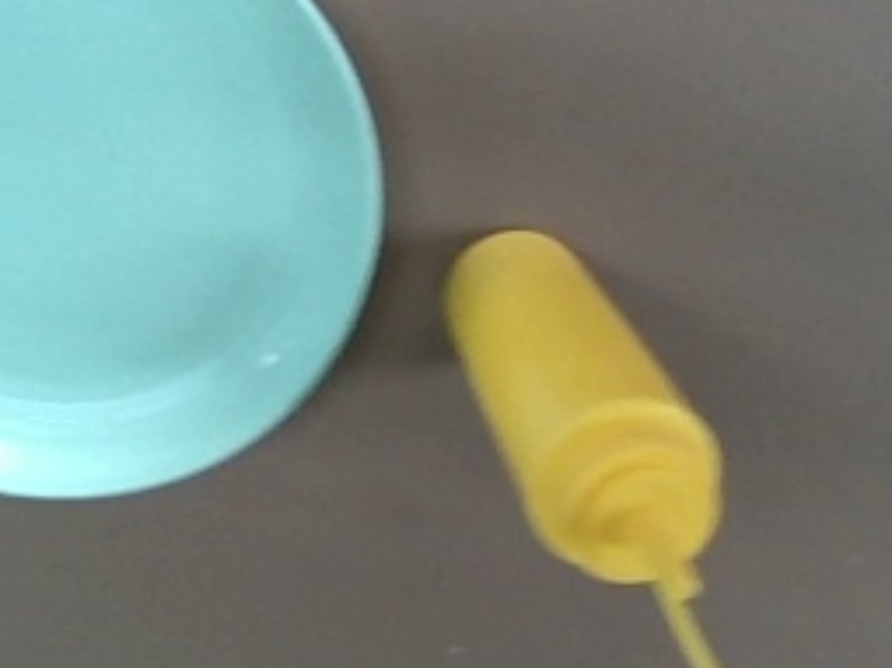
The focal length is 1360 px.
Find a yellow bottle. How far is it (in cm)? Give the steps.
Position in the image: (582, 407)
Endpoints: (540, 536), (699, 416)
Apparent size = sqrt((699 - 540)^2 + (536 - 416)^2) = 199 px
Actual size: about 4.9 cm
Distance from the camera = focal length * actual size / apparent size = 1360 * 4.9 / 199 = 33.5 cm
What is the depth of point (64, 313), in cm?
43.9
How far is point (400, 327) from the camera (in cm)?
46.0
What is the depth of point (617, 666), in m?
0.525
